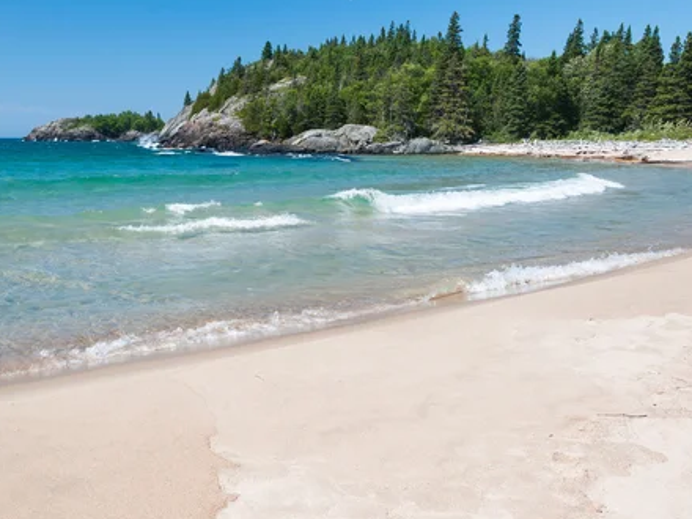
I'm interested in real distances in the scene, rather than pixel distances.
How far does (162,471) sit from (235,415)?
96 cm

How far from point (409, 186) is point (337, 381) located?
27.5 metres

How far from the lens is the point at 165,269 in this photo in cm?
1109

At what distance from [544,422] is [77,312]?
6.85 meters

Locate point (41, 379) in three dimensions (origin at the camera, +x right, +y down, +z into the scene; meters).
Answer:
(-3.37, 1.33, 5.85)

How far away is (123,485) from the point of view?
367 cm

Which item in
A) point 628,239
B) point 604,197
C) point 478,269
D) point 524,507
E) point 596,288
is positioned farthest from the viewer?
point 604,197

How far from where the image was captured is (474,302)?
8947mm

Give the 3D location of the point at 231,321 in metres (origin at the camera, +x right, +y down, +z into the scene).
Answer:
(-1.67, 0.90, 7.85)

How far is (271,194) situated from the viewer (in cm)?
2822

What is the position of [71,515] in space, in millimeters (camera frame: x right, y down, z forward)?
(-1733, 1610, 3370)

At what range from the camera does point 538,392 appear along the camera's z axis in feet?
17.0

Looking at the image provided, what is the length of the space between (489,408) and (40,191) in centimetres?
2983

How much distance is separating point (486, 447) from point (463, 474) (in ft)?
1.46

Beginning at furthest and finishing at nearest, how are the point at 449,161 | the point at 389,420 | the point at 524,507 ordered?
the point at 449,161, the point at 389,420, the point at 524,507

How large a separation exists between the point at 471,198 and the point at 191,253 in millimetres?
15363

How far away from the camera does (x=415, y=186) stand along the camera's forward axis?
32.0 metres

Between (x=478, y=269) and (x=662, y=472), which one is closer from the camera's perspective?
(x=662, y=472)

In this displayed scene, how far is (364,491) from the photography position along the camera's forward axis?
361 cm

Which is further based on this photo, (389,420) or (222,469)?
(389,420)

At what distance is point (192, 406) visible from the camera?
194 inches

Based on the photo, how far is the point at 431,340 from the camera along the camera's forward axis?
6.75 m

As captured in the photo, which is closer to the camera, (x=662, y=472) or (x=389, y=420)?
(x=662, y=472)
